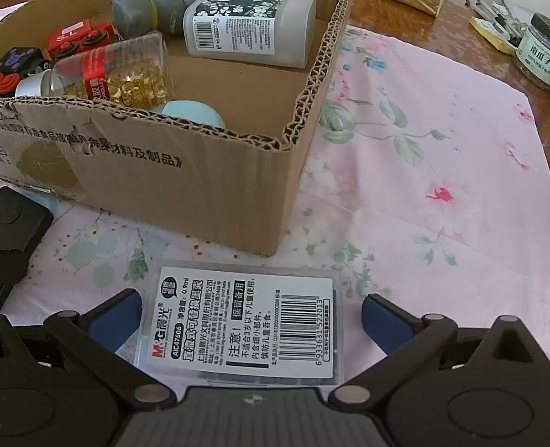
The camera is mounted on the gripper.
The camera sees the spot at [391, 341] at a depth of 4.3 in.
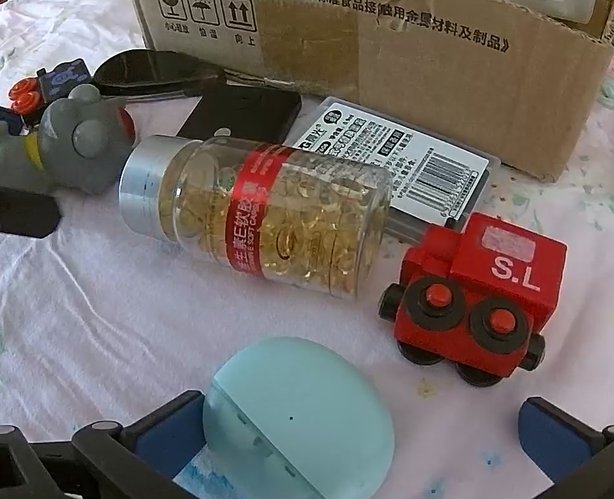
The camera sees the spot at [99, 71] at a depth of 10.2 in.
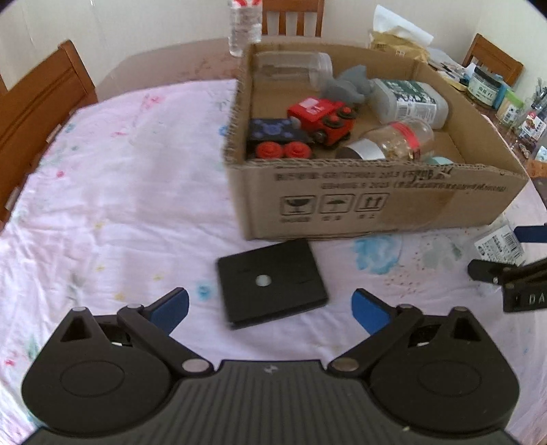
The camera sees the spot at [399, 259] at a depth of 7.1 in.
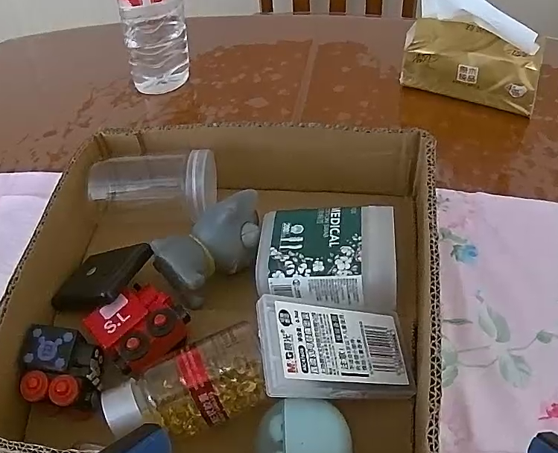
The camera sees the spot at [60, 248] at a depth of 14.6 in.
